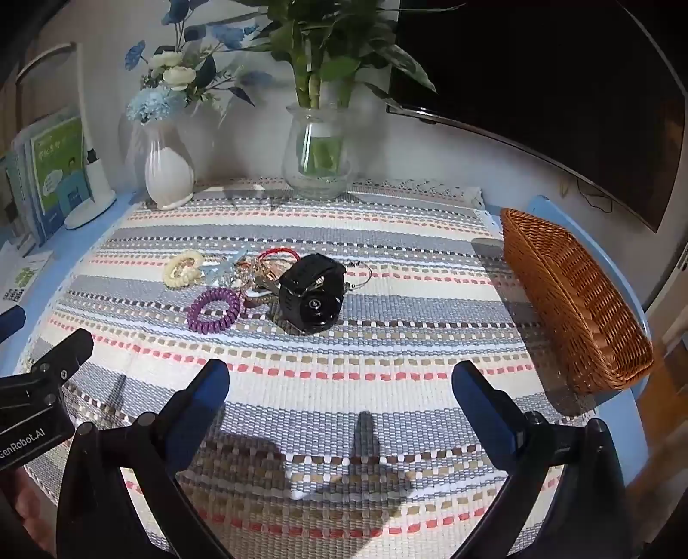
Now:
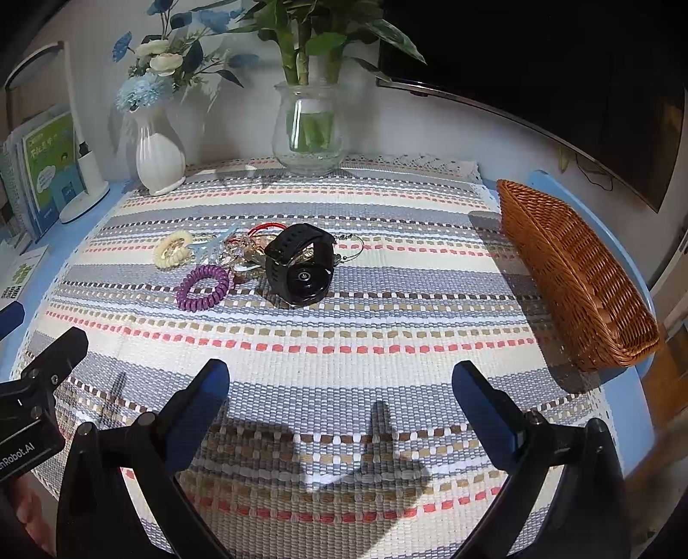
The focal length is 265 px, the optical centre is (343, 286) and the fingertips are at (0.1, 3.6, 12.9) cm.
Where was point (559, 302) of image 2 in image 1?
[557, 329]
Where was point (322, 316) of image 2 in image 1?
[332, 343]
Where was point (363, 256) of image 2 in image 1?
[370, 284]
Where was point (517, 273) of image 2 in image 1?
[518, 301]
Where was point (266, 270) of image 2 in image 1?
[279, 298]
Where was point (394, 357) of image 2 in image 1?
[400, 384]
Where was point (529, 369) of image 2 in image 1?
[527, 393]
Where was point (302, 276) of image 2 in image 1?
[313, 304]
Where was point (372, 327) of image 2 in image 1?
[379, 354]
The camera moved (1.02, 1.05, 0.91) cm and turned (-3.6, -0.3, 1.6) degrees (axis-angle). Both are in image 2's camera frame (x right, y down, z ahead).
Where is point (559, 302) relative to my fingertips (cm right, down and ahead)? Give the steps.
Match in image 1: (557, 329)
Lens distortion: too large to triangulate
Depth ≈ 20.8 cm
Right of the camera ≈ 22.6 cm
Down from the camera ≈ 1.6 cm
From the fingertips = (right, down, depth) − fingertips = (22.6, 1.6, 20.8) − (0.1, 3.6, 12.9) = (22.5, -2.0, 7.9) cm
Between the fingers? no
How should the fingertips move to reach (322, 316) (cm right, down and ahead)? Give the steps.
Match in image 1: (332, 343)
Lens distortion: small
Without the rotation = (332, 343) rotated by (3.6, 0.3, -1.6) degrees = (335, 326)
Disparity in x = 335 − 322 = 13 px
Pixels from centre = 335 − 343 = -8 px
Depth = (focal length × move right − pixels from centre × move ahead) / disparity = (265 × 1.02 − (-8) × 0.91) / 13 = (270.3 − (-7.28)) / 13 = 277.58 / 13 = 21.4 cm
Right of the camera = (x − centre x) × depth / focal length = (322 − 343) × 21.4 / 265 = -1.7 cm
Down from the camera = (y − centre y) × depth / focal length = (316 − 286) × 21.4 / 265 = 2.4 cm
From the fingertips = (right, down, depth) − fingertips = (-1.7, 2.4, 21.4) − (0.1, 3.6, 12.9) = (-1.8, -1.2, 8.5) cm
Between the fingers? no
